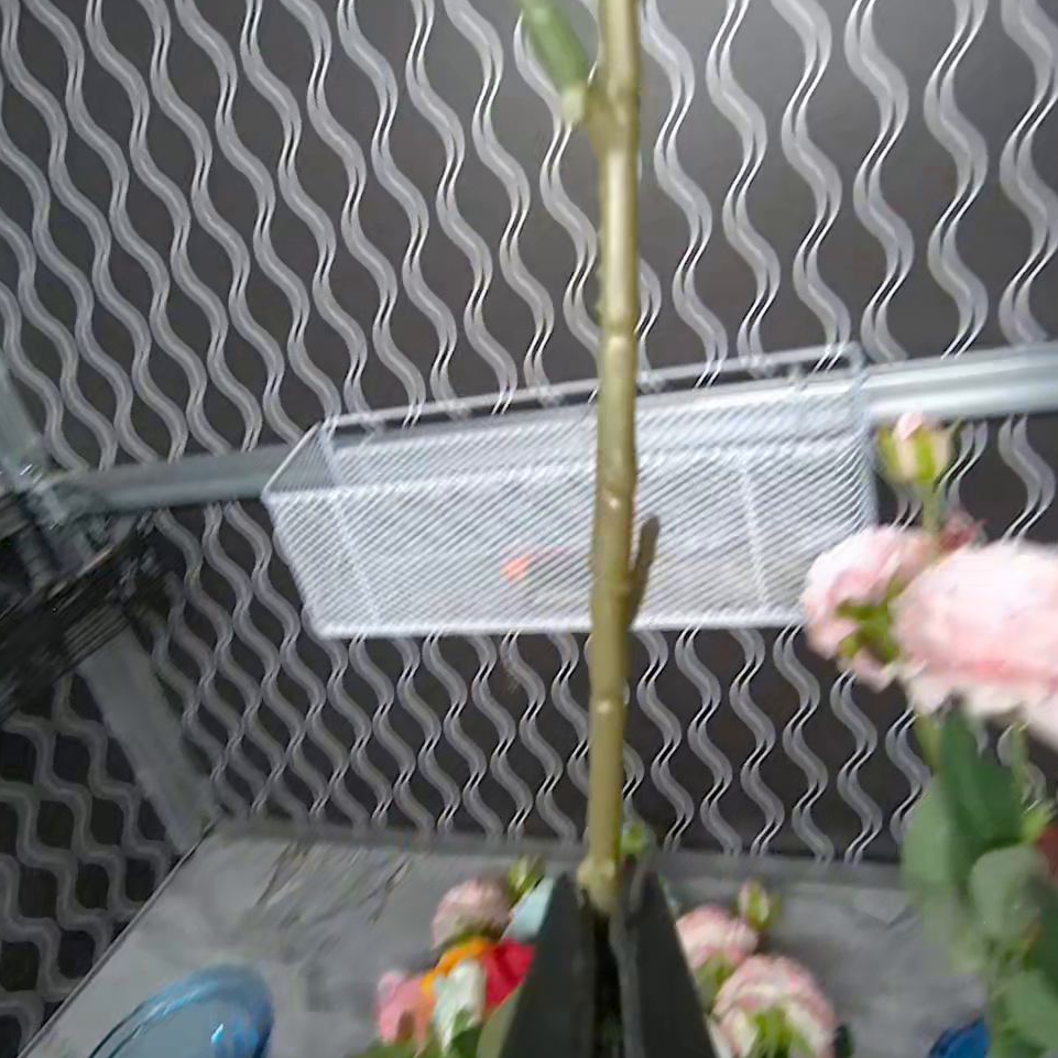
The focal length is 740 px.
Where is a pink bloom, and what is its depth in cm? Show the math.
Location: (1026, 635)
Edges: (1000, 714), (1054, 549)
Apparent size = sqrt((1054 - 1000)^2 + (714 - 549)^2) = 174 px
Actual size: about 5.2 cm
Distance from the camera = focal length * actual size / apparent size = 740 * 5.2 / 174 = 22.1 cm
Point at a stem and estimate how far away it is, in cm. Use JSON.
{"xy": [614, 112], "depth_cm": 7.3}
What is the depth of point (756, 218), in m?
0.485
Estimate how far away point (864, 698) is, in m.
0.596
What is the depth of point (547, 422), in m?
0.537
